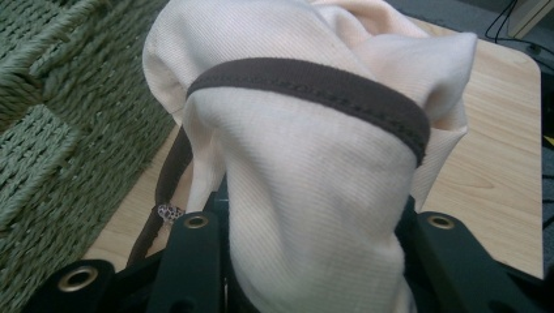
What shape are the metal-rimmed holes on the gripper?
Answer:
They are round.
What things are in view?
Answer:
A cream cloth item with a dark brown strap, a dark gripper, a pale wooden surface, a green woven item and some dark cables are in view.
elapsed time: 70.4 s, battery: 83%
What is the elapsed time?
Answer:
The elapsed time is 70.4 s.
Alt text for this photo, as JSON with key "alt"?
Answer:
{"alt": "A dark gripper at a bunched cream cloth item with a brown strap, above a pale wooden surface beside a green woven item."}
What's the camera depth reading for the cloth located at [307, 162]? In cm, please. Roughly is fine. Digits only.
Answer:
6
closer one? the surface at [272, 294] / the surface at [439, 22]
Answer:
surface at [272, 294]
